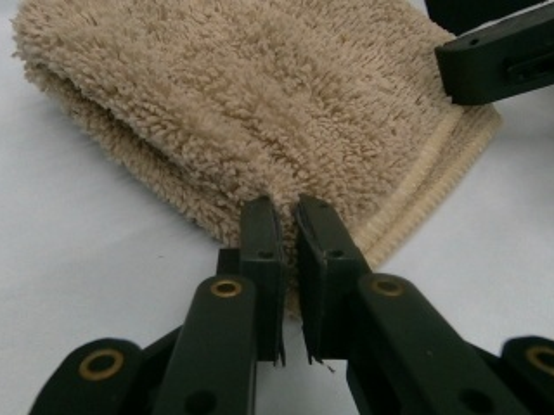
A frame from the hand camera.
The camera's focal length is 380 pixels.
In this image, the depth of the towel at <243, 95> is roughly 10 centimetres.
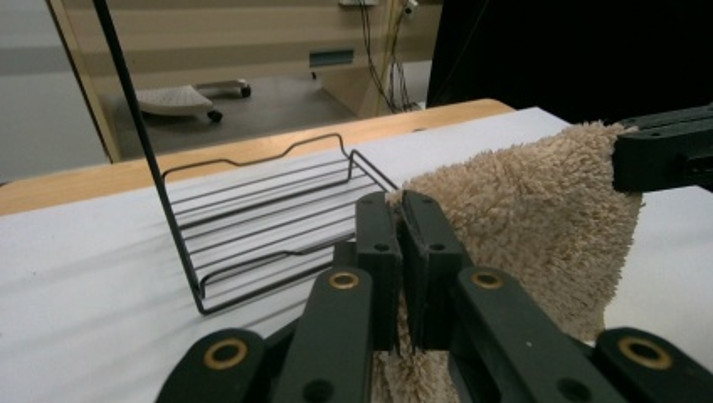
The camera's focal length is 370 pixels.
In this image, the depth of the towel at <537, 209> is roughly 12 centimetres.
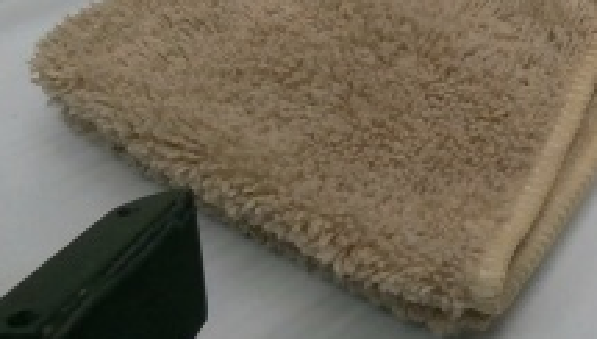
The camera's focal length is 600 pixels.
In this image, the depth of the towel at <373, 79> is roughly 15 centimetres.
